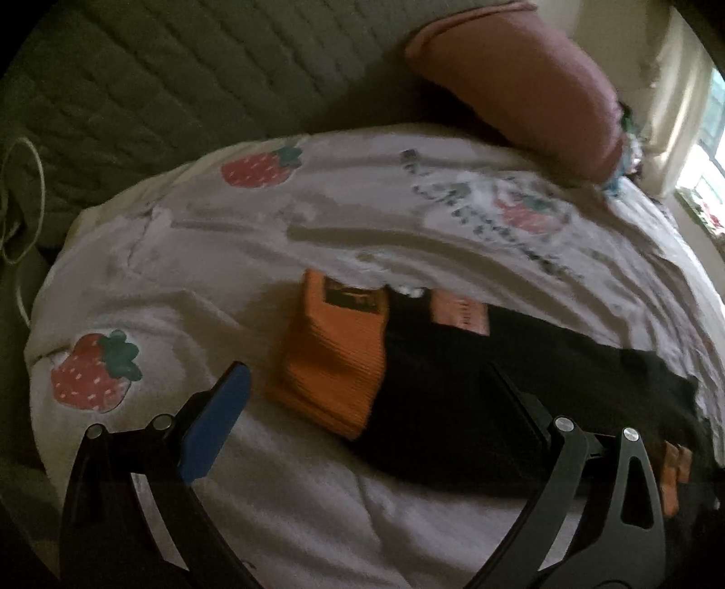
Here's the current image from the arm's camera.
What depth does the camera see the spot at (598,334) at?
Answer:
The depth is 19.4 cm.
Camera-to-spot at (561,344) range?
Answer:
17.3 cm.
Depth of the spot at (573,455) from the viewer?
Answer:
Roughly 4.9 cm from the viewpoint.
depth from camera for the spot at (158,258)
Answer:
I'd estimate 15.3 cm.
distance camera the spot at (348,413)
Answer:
About 11.8 cm.
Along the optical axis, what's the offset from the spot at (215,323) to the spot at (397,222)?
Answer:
That's about 9.0 cm.
